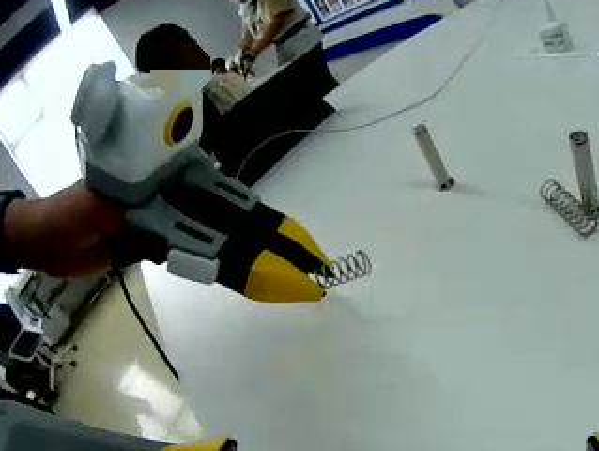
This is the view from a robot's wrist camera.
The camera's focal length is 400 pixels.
From the spot at (x=290, y=205), how far is the spot at (x=374, y=297) in cm? Round it. Number only.
=> 23
how far away is the spot at (x=154, y=307) from the camera in this shot
[cm] Round it. Number only.
=> 51
i need the depth for the spot at (x=374, y=297)
[cm] Round it. Number only.
=> 26
Between the spot at (x=147, y=2) and the spot at (x=104, y=53), what's the distance in cm? Round it. Number only.
=> 75
